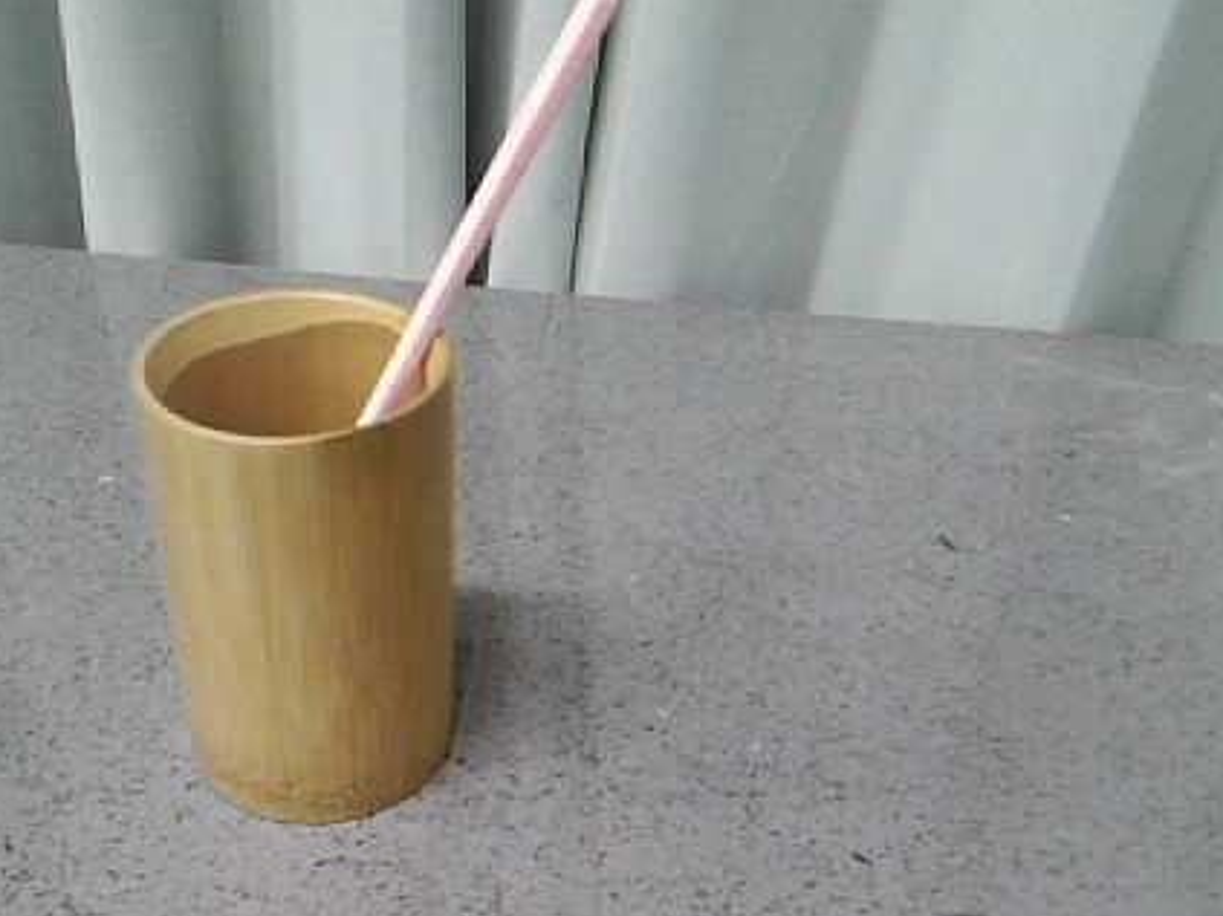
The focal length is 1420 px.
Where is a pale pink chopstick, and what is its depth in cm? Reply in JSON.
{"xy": [417, 325], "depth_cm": 36.6}
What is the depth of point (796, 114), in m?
0.66
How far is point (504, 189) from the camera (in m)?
0.36
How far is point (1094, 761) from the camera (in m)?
0.45
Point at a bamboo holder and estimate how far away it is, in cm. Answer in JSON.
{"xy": [302, 524], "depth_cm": 34.2}
